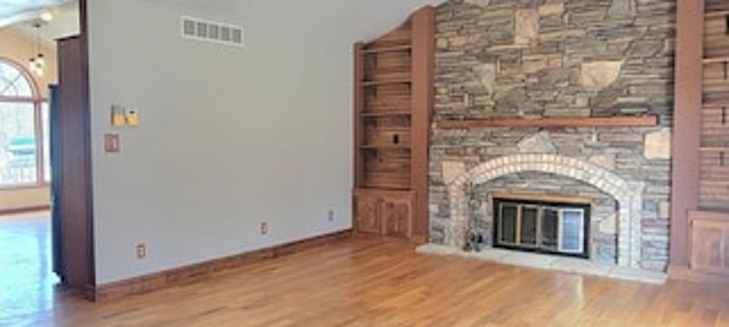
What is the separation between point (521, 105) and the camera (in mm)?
7209

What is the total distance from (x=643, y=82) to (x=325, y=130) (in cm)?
337

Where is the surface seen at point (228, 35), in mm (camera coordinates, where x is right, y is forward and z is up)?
(-1358, 6074, 1261)

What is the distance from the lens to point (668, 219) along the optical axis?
6436 mm

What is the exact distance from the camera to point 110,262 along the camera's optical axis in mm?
4999

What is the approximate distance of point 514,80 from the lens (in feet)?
23.7

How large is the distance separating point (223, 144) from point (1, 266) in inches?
105

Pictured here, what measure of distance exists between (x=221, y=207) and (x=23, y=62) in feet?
20.9

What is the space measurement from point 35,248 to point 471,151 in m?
5.22

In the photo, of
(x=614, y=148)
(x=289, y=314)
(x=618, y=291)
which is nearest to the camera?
(x=289, y=314)

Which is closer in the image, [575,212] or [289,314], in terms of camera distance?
[289,314]

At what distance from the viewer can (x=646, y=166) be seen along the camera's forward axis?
6552 millimetres

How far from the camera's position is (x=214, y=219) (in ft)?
19.6

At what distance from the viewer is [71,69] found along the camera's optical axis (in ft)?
16.6

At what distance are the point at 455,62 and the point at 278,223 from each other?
280 cm

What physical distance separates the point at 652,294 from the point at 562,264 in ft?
3.50

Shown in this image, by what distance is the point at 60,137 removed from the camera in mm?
5236

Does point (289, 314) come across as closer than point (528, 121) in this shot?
Yes

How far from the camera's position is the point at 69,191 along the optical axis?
5.17m

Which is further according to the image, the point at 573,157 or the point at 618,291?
the point at 573,157

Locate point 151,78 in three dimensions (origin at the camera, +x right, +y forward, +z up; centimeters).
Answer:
(-188, 531, 74)

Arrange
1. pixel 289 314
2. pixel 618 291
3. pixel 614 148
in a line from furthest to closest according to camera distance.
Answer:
pixel 614 148 > pixel 618 291 > pixel 289 314

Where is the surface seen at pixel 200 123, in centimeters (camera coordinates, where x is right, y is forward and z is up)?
(-156, 579, 37)
